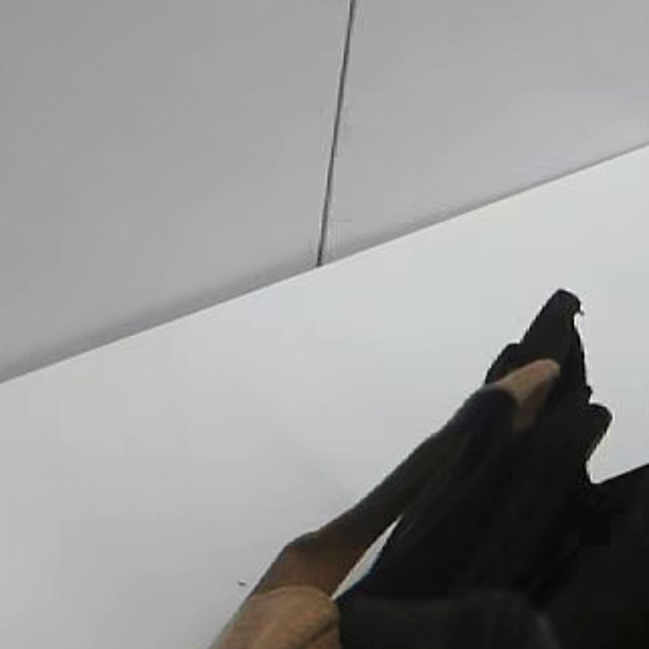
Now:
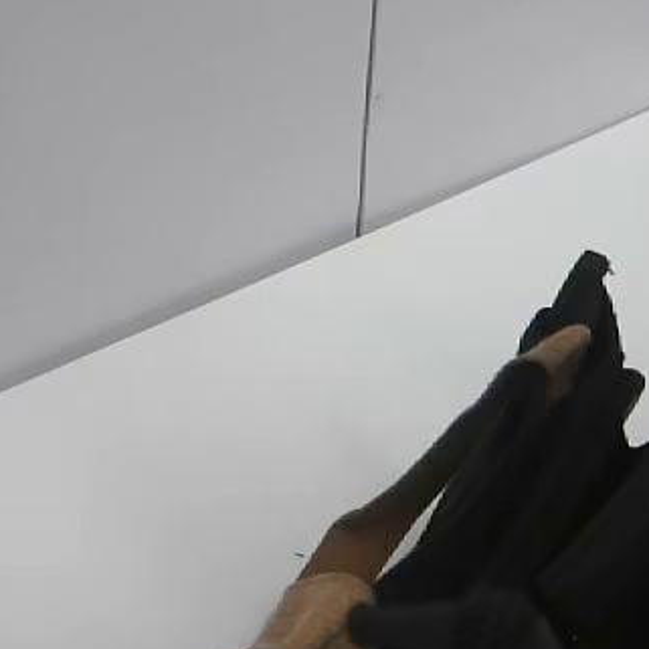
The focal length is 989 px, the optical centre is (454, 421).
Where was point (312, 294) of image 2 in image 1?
[273, 318]
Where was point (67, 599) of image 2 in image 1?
[5, 614]
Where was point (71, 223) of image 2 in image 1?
[33, 234]
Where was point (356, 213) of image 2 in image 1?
[319, 241]
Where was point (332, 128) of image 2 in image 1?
[302, 156]
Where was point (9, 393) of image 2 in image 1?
out of view
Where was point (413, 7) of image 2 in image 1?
[388, 44]
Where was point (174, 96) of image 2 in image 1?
[146, 114]
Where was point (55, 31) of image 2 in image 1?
[30, 43]
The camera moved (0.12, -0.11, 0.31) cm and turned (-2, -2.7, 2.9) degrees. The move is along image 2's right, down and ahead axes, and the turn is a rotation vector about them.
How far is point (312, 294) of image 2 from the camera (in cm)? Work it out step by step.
Match in image 1: (273, 318)
Lens distortion: small
Corrected for the turn = (273, 318) rotated by (2, 2.7, -2.9) degrees = (314, 292)
Disparity in x = 314 - 312 = 2 px, too small to triangulate
Depth ≈ 59.1 cm
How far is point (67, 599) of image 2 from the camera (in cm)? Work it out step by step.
Match in image 1: (5, 614)
Lens distortion: small
Corrected for the turn = (5, 614) rotated by (2, 2.7, -2.9) degrees = (72, 596)
Disparity in x = 72 - 67 = 5 px, too small to triangulate
Depth ≈ 43.4 cm
